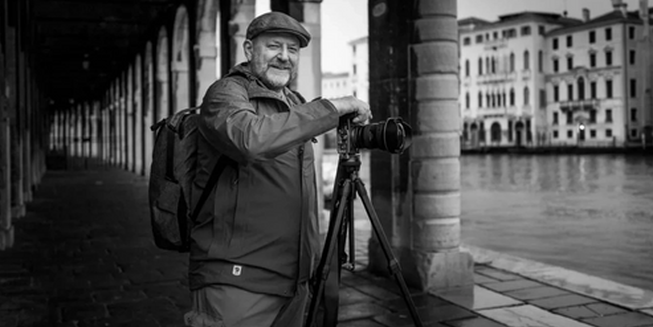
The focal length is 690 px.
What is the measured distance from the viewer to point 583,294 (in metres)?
5.31

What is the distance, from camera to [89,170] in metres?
26.4

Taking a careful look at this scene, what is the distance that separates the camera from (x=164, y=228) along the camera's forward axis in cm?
208

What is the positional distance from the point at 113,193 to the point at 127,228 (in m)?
6.30

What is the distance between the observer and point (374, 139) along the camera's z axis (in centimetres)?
216

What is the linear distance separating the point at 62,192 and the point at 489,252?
11.4 meters

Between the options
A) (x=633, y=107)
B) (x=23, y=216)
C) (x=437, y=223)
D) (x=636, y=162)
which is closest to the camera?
(x=437, y=223)

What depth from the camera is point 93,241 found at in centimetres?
816

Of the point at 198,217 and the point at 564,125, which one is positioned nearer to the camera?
the point at 198,217

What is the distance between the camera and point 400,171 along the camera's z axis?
19.8ft

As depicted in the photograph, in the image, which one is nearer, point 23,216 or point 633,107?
point 23,216

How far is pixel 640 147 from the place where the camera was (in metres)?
52.9

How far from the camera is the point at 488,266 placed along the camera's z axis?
21.6 ft

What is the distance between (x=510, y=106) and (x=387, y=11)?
6564cm

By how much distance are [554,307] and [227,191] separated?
361 centimetres

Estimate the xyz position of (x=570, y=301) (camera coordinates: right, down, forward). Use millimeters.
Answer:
(1786, 1010, 5110)

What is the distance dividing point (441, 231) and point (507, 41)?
66418 millimetres

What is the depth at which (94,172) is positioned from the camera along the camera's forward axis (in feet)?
80.4

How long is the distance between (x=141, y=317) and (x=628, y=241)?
6.78 m

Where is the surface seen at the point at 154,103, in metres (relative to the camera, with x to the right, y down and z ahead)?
(-5.28, -1.83, 21.05)

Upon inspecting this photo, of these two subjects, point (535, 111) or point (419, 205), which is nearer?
point (419, 205)

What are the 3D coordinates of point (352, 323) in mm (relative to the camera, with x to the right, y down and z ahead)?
(169, 1022, 4401)

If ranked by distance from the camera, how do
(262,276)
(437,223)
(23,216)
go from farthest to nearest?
(23,216) → (437,223) → (262,276)
